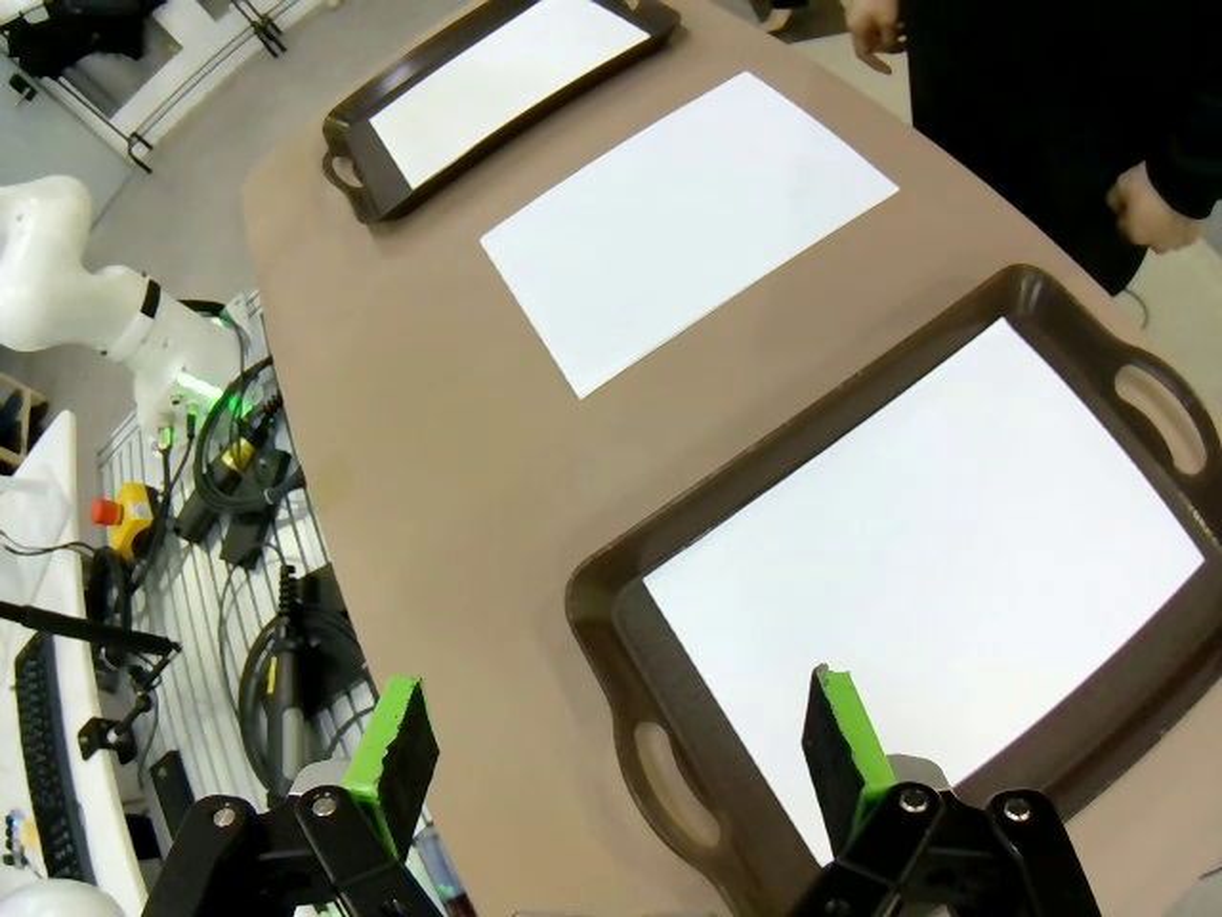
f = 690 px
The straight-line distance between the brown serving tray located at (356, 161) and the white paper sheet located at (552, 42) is 267 mm.
